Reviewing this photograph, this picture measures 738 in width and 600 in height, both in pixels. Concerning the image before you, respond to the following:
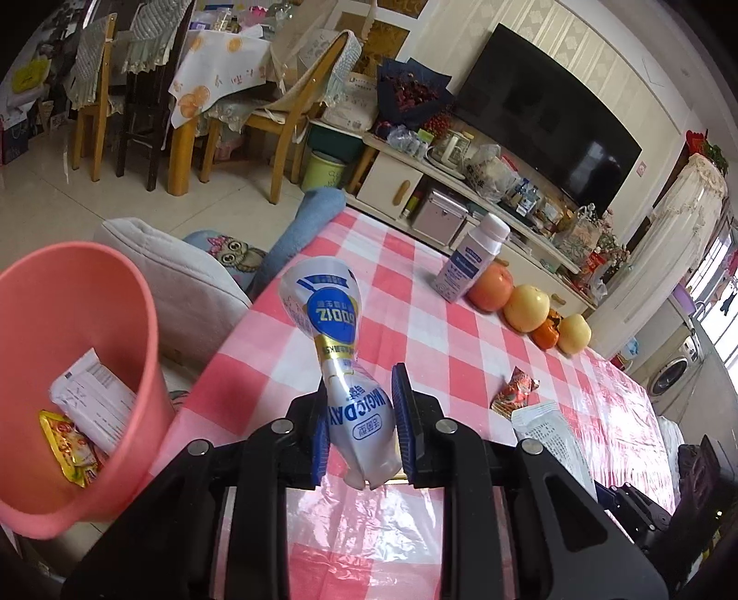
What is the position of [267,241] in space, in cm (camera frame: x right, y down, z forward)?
(-39.7, -24.5, 109.6)

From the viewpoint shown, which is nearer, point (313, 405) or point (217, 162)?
point (313, 405)

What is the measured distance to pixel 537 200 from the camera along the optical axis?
1.407 m

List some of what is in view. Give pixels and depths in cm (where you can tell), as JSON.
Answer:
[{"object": "pink plastic bin", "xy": [69, 369]}, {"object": "worktop", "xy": [442, 323], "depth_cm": 35.3}, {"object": "crumpled white-and-blue pouch", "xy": [341, 351], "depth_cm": 9.7}]

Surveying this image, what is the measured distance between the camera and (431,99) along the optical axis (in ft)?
3.687

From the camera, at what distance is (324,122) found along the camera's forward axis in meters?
1.256

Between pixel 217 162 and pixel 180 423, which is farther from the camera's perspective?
pixel 217 162

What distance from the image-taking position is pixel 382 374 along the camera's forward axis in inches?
10.08

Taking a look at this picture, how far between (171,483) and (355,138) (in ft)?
4.934

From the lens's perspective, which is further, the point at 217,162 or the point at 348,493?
the point at 217,162

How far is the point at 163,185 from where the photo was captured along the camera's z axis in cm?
105.4

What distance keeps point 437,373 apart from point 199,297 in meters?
0.254

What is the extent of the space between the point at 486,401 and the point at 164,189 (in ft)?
4.865

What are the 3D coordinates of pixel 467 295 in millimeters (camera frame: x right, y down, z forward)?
(164, -10, 432)

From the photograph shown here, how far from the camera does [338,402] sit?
9.2cm

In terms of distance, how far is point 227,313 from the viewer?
0.801ft

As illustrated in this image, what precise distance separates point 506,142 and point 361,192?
2.950 ft

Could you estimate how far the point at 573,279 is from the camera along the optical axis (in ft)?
4.728
